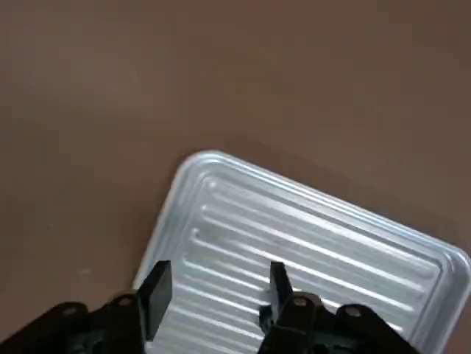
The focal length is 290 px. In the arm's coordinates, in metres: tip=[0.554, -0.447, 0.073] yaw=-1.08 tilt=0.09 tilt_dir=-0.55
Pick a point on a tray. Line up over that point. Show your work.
Tray: pixel (234, 217)
Where the gripper would land: (221, 236)
Error right in the image ≈ 0.011 m
Error up in the image ≈ 0.016 m
Image right, in the arm's axes = (cos(yaw), sin(yaw)) = (cos(-1.08), sin(-1.08)) = (0.471, -0.882)
Image up, in the arm's axes = (-sin(yaw), cos(yaw)) = (0.882, 0.471)
Move = error right × image right + error up × image up = 0.011 × (0.471, -0.882) + 0.016 × (0.882, 0.471) = (0.019, -0.002) m
Goal = tip + move = (0.554, -0.447) + (0.019, -0.002) = (0.573, -0.449) m
Length of the move = √(0.019² + (-0.002)²) = 0.019 m
Lined up to begin with (within 0.02 m)? 0.019 < 0.02, so yes
